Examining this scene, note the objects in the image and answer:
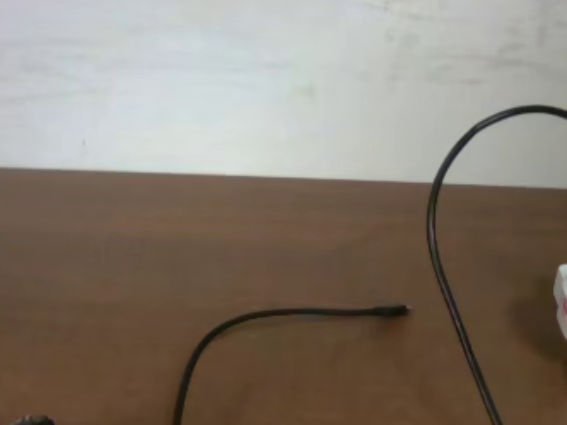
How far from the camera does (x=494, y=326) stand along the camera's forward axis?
1.287 feet

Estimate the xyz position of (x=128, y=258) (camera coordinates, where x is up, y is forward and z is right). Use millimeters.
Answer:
(-41, 502, -135)

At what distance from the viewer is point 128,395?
0.349 meters

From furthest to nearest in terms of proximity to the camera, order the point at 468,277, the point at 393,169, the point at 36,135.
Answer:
the point at 36,135 → the point at 393,169 → the point at 468,277

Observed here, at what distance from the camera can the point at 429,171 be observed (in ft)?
2.025

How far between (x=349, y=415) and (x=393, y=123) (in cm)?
36.0

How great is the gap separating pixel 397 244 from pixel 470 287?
0.088m

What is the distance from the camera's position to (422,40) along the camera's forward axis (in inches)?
21.93

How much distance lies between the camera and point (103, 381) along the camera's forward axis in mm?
361

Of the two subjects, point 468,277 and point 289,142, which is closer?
point 468,277

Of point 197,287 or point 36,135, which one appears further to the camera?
point 36,135

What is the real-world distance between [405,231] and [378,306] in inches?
5.09

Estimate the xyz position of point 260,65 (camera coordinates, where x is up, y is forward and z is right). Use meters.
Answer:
(0.153, 0.597, -0.023)

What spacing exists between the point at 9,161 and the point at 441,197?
1.681ft

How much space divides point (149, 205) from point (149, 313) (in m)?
0.197

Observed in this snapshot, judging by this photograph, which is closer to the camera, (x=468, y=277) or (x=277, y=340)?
(x=277, y=340)

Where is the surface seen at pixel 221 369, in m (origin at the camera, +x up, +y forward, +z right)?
(-0.104, 0.366, -0.041)

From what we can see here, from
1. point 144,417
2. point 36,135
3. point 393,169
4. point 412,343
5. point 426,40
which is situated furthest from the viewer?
point 36,135

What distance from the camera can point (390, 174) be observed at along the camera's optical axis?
62.6 cm

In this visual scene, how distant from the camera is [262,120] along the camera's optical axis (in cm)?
62.2

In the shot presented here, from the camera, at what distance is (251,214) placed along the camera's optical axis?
57.2 cm

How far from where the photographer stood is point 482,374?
1.098 ft

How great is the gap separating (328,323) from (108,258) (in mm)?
216
